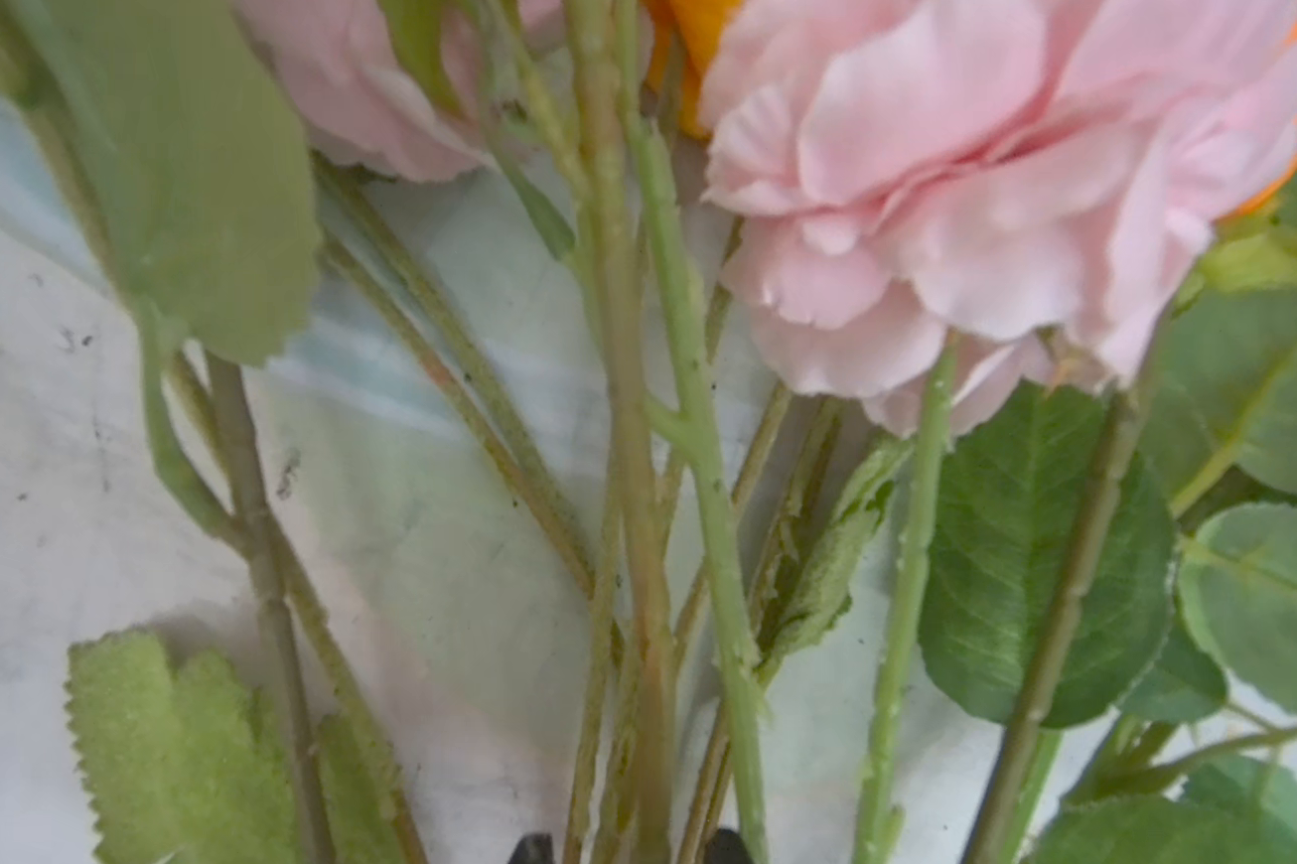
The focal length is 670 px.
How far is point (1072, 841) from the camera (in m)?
0.107
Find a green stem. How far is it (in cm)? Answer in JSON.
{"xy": [936, 406], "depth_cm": 9.8}
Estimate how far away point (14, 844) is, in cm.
10.3
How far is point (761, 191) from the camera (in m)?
0.082
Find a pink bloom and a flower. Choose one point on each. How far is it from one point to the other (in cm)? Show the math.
Pink bloom: at (996, 104), depth: about 6.8 cm
Flower: at (308, 9), depth: about 8.2 cm
Offset in the image plane: about 7.9 cm
Depth offset = 8.2 - 6.8 = 1.4 cm
Straight-line distance = sqrt(offset in the image plane^2 + depth offset^2) = sqrt(7.9^2 + 1.4^2) = 8.0 cm
